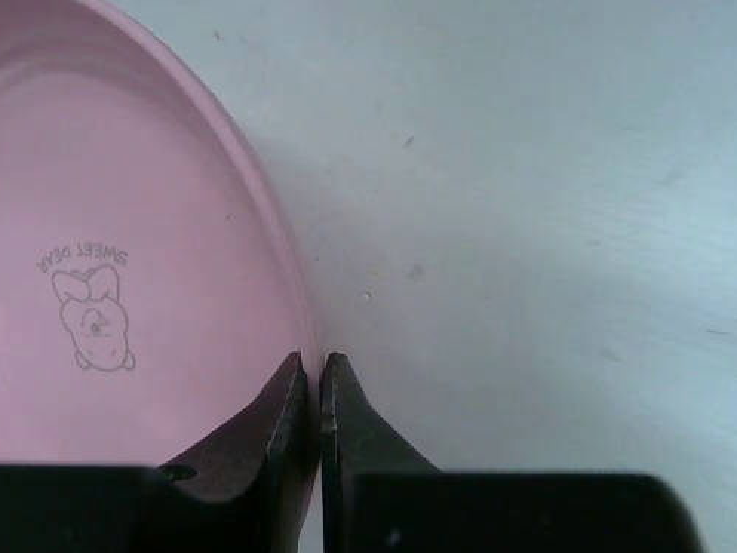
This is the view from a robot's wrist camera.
Locate the pink plate with one point. (76,267)
Work out how far the surface at (63,436) is from the camera's viewpoint. Answer in inches. Looks like 7.8 inches.
